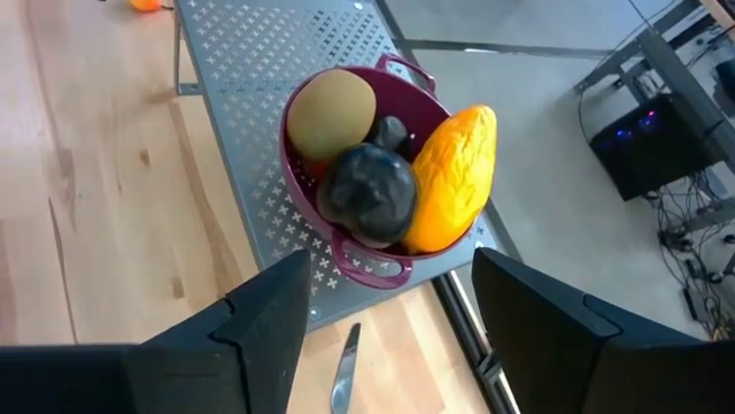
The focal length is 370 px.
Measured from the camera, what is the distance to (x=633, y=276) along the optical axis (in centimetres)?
204.0

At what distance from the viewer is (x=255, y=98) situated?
31.6cm

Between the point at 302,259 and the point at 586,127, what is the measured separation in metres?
2.860

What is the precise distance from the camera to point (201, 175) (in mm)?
408

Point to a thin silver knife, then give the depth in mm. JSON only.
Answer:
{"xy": [343, 368], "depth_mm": 384}

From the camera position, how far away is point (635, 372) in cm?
5.2

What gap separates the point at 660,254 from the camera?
87.73 inches

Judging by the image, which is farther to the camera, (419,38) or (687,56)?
(687,56)

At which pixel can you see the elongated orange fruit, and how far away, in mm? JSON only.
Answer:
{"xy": [453, 178], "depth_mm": 225}

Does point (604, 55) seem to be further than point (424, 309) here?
Yes

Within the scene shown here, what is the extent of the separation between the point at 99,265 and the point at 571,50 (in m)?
3.407

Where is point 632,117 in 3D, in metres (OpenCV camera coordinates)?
(1.560, -0.504, 2.174)

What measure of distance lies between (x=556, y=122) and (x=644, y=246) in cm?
90.2

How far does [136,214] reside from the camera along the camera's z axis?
36.4cm

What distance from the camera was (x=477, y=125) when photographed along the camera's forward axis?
10.02 inches

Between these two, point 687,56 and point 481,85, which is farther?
point 687,56

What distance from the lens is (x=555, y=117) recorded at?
7.781ft

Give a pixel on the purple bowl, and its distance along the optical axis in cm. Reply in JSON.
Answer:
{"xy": [370, 273], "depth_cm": 21.2}

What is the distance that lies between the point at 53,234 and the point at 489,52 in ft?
8.312

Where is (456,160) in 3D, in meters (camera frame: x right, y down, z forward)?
(0.056, -0.027, 0.232)
